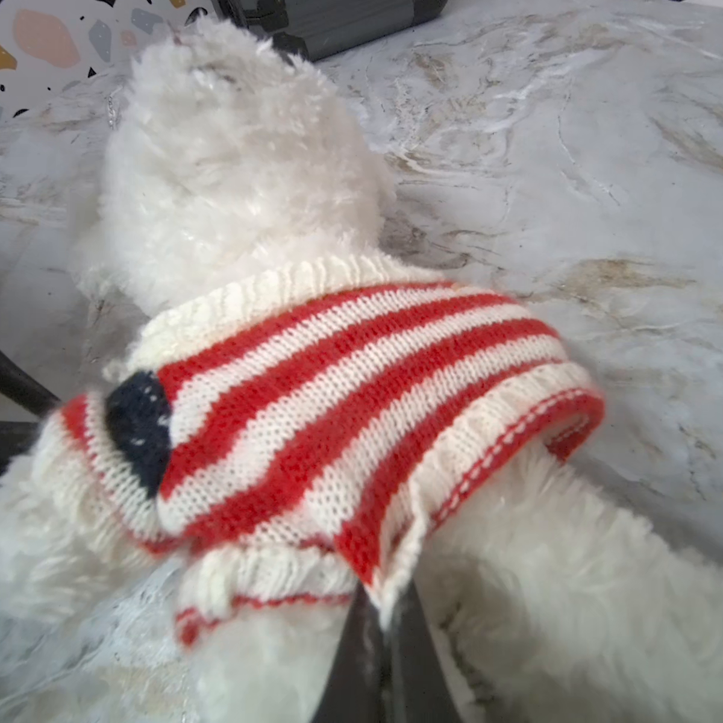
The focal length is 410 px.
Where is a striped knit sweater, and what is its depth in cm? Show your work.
Location: (323, 400)
Endpoints: (196, 300), (420, 548)
Span in pixels = √((420 − 196)² + (548 − 300)²) = 334 px
Physical span ≈ 8.8 cm
Depth = focal length × physical span ÷ span in pixels = 410 × 8.8 ÷ 334 = 10.8 cm
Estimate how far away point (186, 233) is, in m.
0.135
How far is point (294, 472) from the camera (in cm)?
9.3
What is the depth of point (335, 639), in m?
0.093
